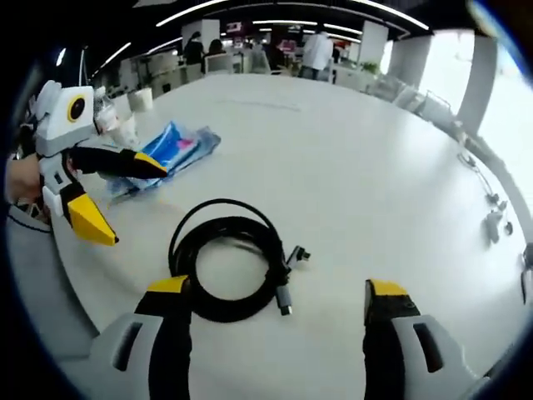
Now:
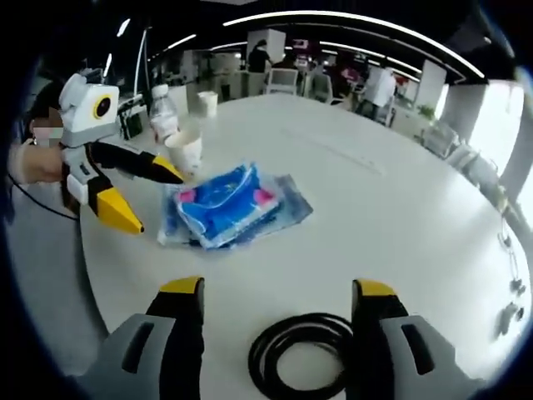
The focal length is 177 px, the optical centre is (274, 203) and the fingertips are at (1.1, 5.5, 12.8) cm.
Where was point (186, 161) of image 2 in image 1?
[124, 138]
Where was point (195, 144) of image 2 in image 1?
[129, 122]
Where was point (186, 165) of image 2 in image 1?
[124, 141]
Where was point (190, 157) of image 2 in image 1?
[126, 134]
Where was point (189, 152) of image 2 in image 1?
[125, 130]
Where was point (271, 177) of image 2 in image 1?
[194, 132]
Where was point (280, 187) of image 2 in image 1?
[199, 134]
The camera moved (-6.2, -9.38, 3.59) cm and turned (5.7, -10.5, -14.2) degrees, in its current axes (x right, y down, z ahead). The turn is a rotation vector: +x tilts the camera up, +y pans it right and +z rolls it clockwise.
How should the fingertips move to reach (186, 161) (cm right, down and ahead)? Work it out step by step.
Match in image 1: (124, 138)
Lens distortion: too large to triangulate
Estimated depth ≈ 26.2 cm
Right of the camera ≈ -14.5 cm
Down from the camera ≈ -7.0 cm
Offset = (right, down, depth) − fingertips = (-14.5, -7.0, 26.2) − (1.1, 5.5, 12.8) = (-15.6, -12.5, 13.4) cm
Between the fingers? no
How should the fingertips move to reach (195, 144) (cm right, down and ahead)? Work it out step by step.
Match in image 1: (129, 122)
Lens distortion: too large to triangulate
Estimated depth ≈ 25.2 cm
Right of the camera ≈ -12.6 cm
Down from the camera ≈ -9.4 cm
Offset = (right, down, depth) − fingertips = (-12.6, -9.4, 25.2) − (1.1, 5.5, 12.8) = (-13.7, -14.9, 12.4) cm
Between the fingers? no
